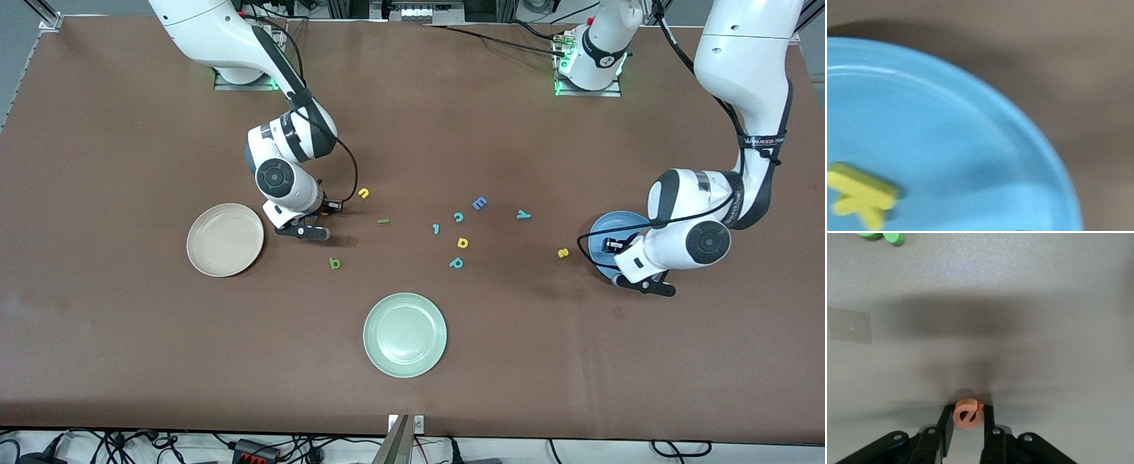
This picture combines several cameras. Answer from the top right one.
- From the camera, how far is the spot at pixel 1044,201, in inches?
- 7.9 inches
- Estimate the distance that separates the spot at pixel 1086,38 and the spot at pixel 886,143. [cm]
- 9.5 centimeters
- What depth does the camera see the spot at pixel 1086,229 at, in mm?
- 225 millimeters
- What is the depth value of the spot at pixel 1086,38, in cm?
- 18.5 centimeters
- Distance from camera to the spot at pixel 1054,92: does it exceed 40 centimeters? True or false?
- false
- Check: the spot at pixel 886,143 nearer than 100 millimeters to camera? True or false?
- false
